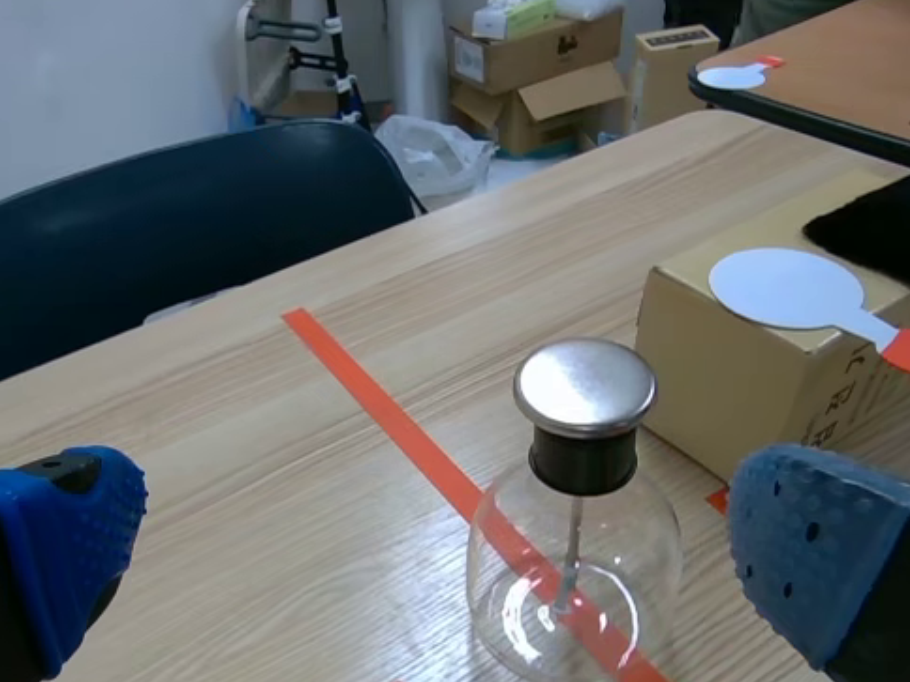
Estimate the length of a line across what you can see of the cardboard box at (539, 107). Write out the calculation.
Physical span ~ 18.2 cm
Endpoints: (536, 82), (544, 148)
Span in pixels = sqrt((544 - 536)**2 + (148 - 82)**2) = 66 px
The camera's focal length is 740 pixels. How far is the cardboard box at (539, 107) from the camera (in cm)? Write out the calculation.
Depth = focal length * physical span / span in pixels = 740 * 18.2 / 66 = 204.1 cm
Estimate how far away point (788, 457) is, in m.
0.095
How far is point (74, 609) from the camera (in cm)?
9.7
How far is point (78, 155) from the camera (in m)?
1.364
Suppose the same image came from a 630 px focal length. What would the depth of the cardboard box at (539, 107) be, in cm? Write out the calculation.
Depth = focal length * physical span / span in pixels = 630 * 18.2 / 66 = 173.7 cm
